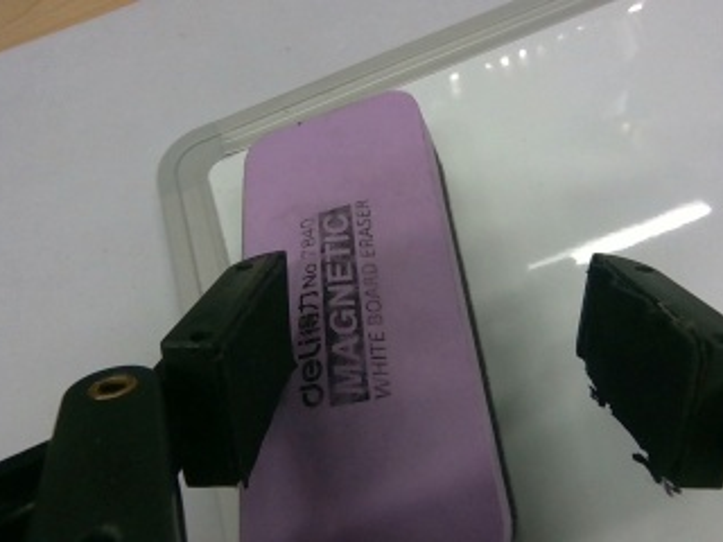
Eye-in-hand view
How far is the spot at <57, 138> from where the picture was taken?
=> 8.4 inches
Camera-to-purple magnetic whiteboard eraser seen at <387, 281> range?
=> 3.4 inches
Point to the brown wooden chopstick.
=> I can't see the brown wooden chopstick here.
